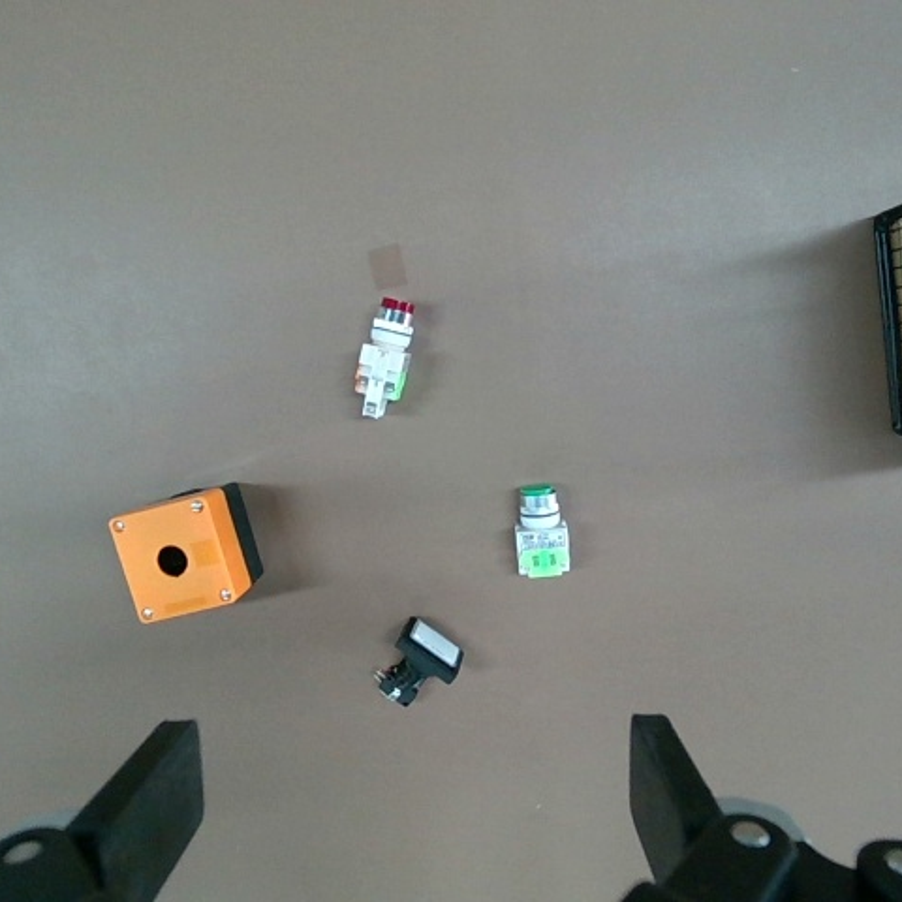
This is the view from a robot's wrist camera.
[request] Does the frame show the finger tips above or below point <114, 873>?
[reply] above
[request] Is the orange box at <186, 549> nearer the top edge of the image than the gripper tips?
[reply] yes
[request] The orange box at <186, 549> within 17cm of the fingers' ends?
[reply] no
